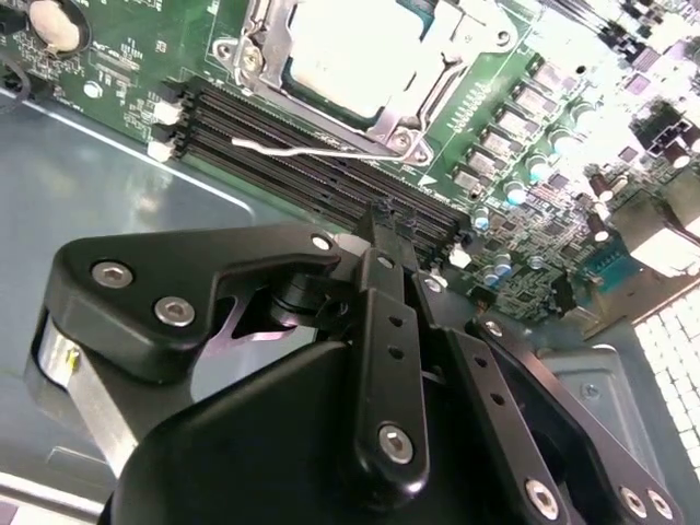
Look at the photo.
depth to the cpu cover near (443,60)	0.16m.
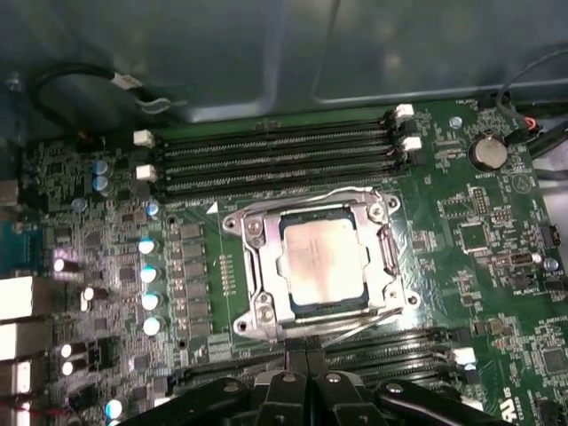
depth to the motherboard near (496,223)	0.21m.
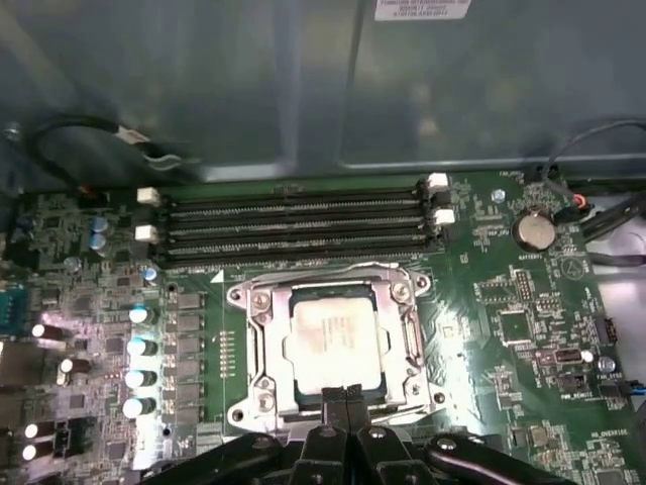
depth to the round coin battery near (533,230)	0.21m.
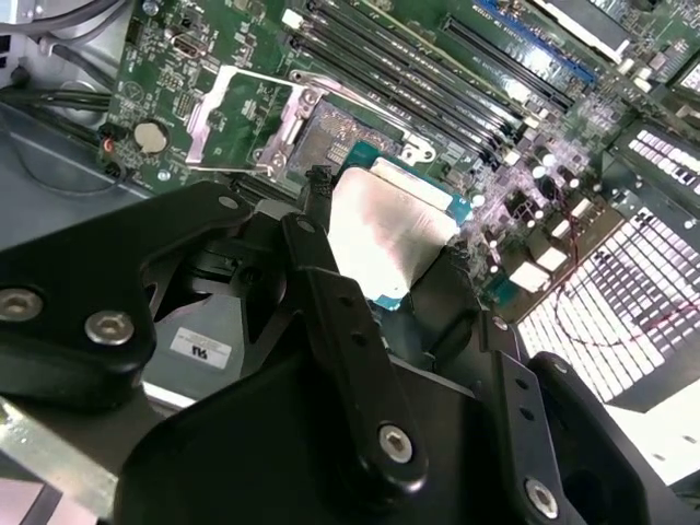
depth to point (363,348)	0.08m.
